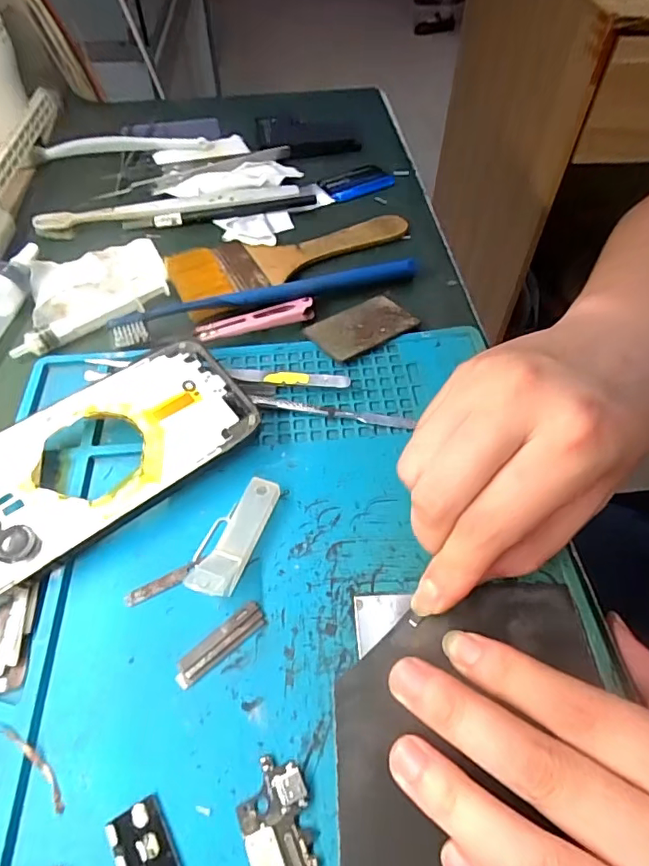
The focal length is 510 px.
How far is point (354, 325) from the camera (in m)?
0.29
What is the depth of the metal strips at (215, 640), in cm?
19.5
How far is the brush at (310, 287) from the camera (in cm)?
30.4
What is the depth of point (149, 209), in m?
0.36
